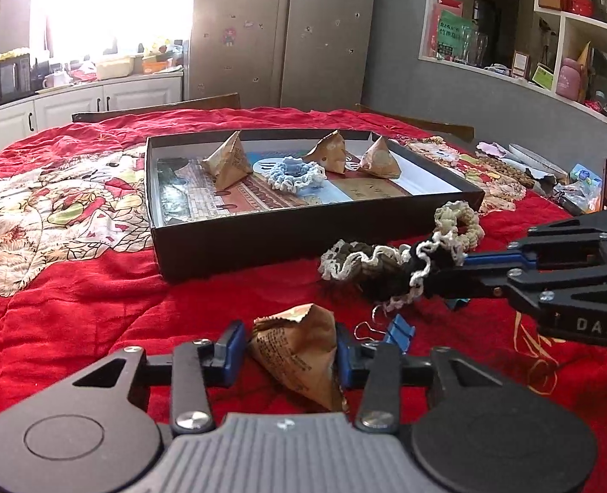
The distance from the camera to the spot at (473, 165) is 53 cm.
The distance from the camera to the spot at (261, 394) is 14 cm.
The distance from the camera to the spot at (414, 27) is 119 cm.
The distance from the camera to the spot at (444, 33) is 105 cm.
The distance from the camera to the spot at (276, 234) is 21 cm.
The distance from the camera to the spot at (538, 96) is 76 cm.
